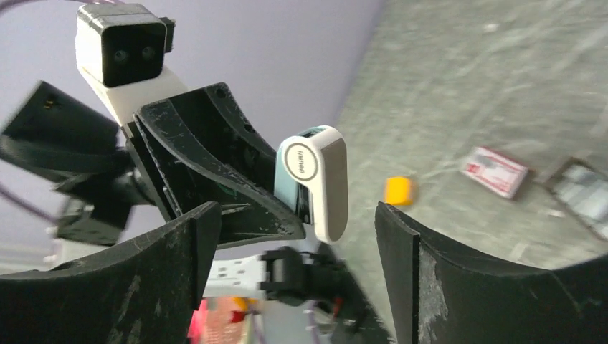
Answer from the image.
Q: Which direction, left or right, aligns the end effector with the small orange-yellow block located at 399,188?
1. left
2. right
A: 2
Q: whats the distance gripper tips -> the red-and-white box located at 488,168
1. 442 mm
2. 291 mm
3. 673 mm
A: 2
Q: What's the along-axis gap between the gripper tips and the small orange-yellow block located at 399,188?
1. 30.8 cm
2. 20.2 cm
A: 2
